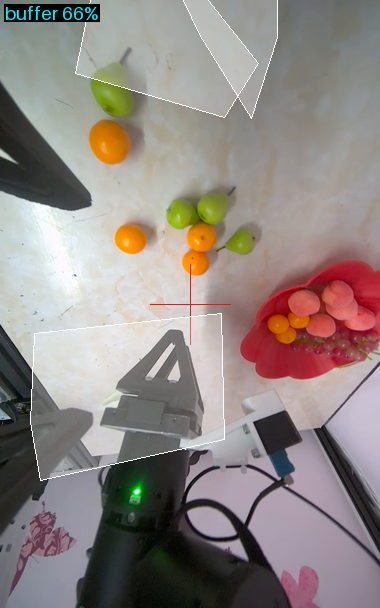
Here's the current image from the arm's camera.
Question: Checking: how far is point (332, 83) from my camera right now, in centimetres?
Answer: Around 19.8cm.

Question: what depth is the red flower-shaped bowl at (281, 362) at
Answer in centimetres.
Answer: About 40.6cm.

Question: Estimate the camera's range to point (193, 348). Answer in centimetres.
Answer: About 39.9cm from the camera.

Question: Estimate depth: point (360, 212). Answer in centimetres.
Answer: Looks like 27.9cm.

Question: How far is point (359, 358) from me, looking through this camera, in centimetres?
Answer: That's 37.1cm.

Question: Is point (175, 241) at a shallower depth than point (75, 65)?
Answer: no

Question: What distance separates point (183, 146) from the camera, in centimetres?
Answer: The depth is 21.3cm.

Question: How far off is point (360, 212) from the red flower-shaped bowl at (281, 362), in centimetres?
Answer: Estimated: 26.8cm.

